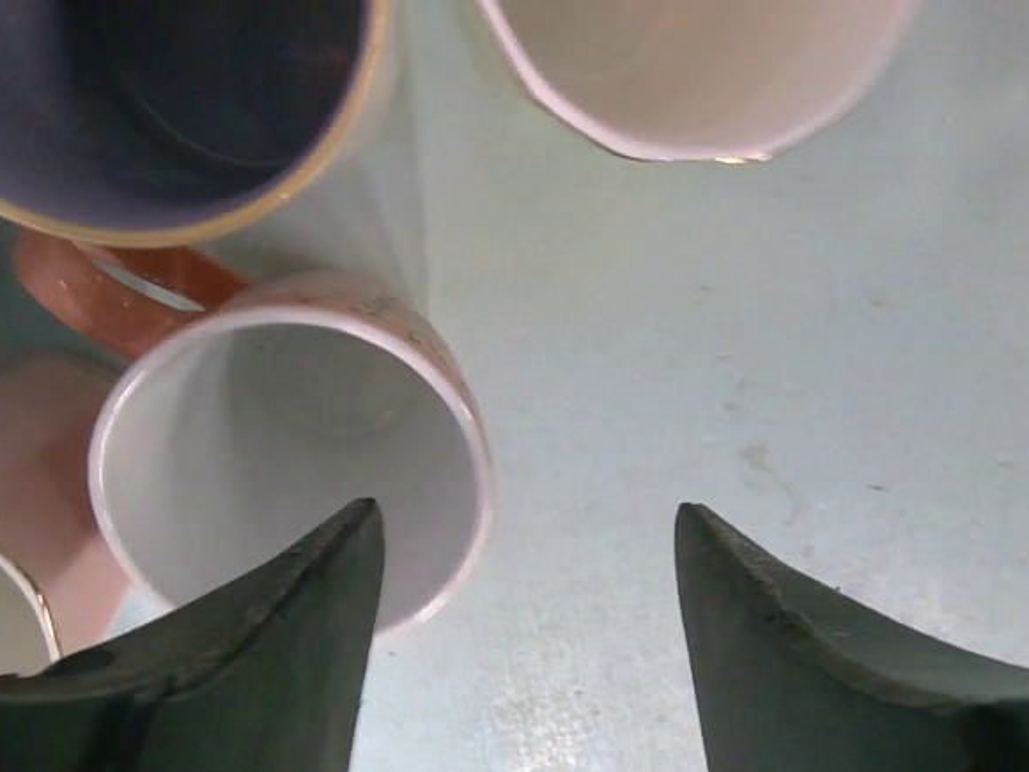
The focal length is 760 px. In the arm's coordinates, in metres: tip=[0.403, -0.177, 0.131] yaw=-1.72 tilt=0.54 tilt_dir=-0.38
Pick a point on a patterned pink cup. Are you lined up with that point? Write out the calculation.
Patterned pink cup: at (294, 470)
Spot straight below the gripper: (481, 360)
Offset right in the image ≈ -0.063 m
Offset up in the image ≈ -0.028 m
Image right, in the arm's axes = (cos(yaw), sin(yaw)) = (cos(-1.72), sin(-1.72)) = (-0.149, -0.989)
Image up, in the arm's axes = (-sin(yaw), cos(yaw)) = (0.989, -0.149)
Move = offset right × image right + offset up × image up = -0.063 × (-0.149, -0.989) + (-0.028) × (0.989, -0.149) = (-0.018, 0.066) m
Target = tip + move = (0.403, -0.177) + (-0.018, 0.066) = (0.385, -0.111) m
Distance to move = √((-0.018)² + 0.066²) = 0.068 m
Lined up (within 0.02 m)? 0.068 ≥ 0.02, so no
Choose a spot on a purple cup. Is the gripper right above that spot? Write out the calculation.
Purple cup: at (98, 87)
Spot straight below the gripper: (481, 360)
Offset right in the image ≈ -0.102 m
Offset up in the image ≈ 0.085 m
Image right, in the arm's axes = (cos(yaw), sin(yaw)) = (cos(-1.72), sin(-1.72)) = (-0.149, -0.989)
Image up, in the arm's axes = (-sin(yaw), cos(yaw)) = (0.989, -0.149)
Move = offset right × image right + offset up × image up = -0.102 × (-0.149, -0.989) + 0.085 × (0.989, -0.149) = (0.099, 0.088) m
Target = tip + move = (0.403, -0.177) + (0.099, 0.088) = (0.502, -0.089) m
Distance to move = √(0.099² + 0.088²) = 0.132 m
Lined up (within 0.02 m)? 0.132 ≥ 0.02, so no
